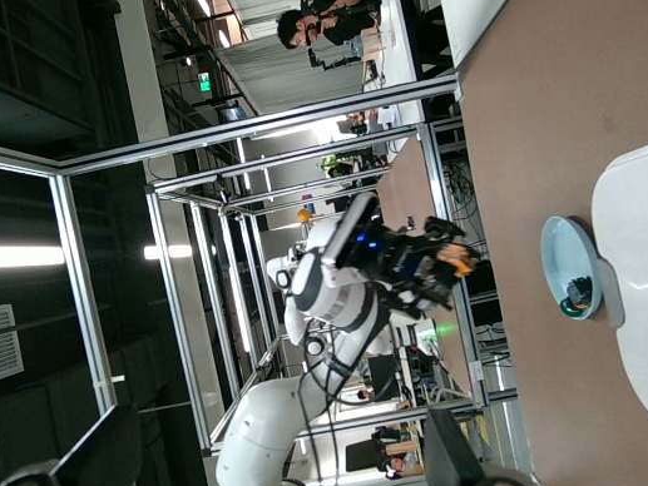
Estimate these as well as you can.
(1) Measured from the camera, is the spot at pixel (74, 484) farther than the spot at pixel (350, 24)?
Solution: nope
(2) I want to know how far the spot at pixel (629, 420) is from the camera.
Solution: 77.5 centimeters
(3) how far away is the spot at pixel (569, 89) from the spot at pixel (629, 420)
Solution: 53.6 centimeters
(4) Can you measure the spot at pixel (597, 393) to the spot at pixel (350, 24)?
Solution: 221.3 centimeters
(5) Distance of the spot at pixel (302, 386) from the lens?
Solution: 64.6 centimeters
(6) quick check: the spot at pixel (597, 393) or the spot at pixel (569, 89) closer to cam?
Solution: the spot at pixel (569, 89)
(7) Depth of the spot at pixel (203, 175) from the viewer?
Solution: 206.5 centimeters
